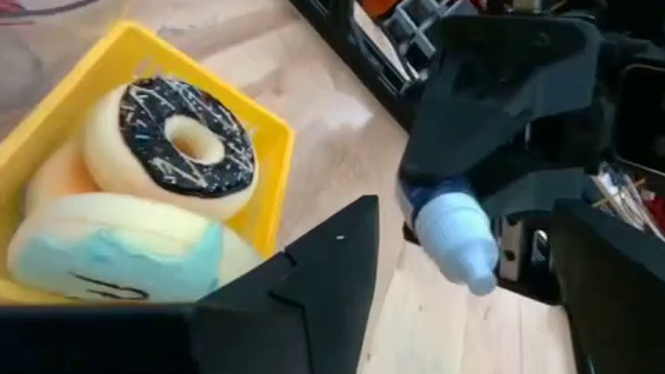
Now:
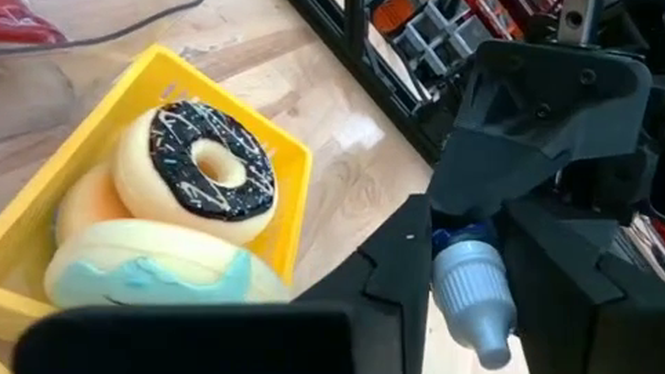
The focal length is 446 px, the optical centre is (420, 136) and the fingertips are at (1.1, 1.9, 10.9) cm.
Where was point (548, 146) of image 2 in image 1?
[510, 107]
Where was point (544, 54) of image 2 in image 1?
[501, 23]
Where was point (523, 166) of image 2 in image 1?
[488, 127]
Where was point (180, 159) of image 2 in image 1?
[152, 135]
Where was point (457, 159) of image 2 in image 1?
[429, 127]
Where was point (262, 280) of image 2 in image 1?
[236, 254]
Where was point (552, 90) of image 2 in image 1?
[511, 55]
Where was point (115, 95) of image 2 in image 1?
[81, 70]
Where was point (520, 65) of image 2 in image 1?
[481, 35]
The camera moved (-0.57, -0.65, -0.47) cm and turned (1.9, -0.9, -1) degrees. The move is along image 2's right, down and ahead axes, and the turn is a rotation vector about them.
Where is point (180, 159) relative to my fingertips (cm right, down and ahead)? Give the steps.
Match in image 1: (152, 135)
Lens distortion: small
Corrected for the turn = (152, 135) rotated by (-1.9, 0.9, 1) degrees = (161, 145)
Parallax in x = 161 - 180 = -19 px
Pixels from centre = 161 - 420 = -259 px
Depth = (focal length · move right - pixels from centre · move ahead) / parallax = (446 · (-0.57) - (-259) · (-0.47)) / (-19) = (-254.22 - 121.73) / (-19) = -375.95 / (-19) = 19.8 cm
Right of the camera = (x - centre x) · depth / focal length = (180 - 420) · 19.8 / 446 = -10.7 cm
Down from the camera = (y - centre y) · depth / focal length = (159 - 136) · 19.8 / 446 = 1.0 cm
Offset = (right, down, depth) - fingertips = (-10.7, 1.0, 19.8) - (1.1, 1.9, 10.9) = (-11.8, -0.9, 8.9) cm
Between the fingers? no
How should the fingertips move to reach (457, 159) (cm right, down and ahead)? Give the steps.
Match in image 1: (429, 127)
Lens distortion: small
Corrected for the turn = (429, 127) rotated by (-1.9, 0.9, 1) degrees = (436, 142)
Parallax in x = 436 - 457 = -21 px
Pixels from centre = 436 - 420 = 16 px
Depth = (focal length · move right - pixels from centre · move ahead) / parallax = (446 · (-0.57) - 16 · (-0.47)) / (-21) = (-254.22 - (-7.52)) / (-21) = -246.7 / (-21) = 11.7 cm
Right of the camera = (x - centre x) · depth / focal length = (457 - 420) · 11.7 / 446 = 1.0 cm
Down from the camera = (y - centre y) · depth / focal length = (159 - 136) · 11.7 / 446 = 0.6 cm
Offset = (right, down, depth) - fingertips = (1.0, 0.6, 11.7) - (1.1, 1.9, 10.9) = (-0.1, -1.3, 0.8) cm
Between the fingers? maybe
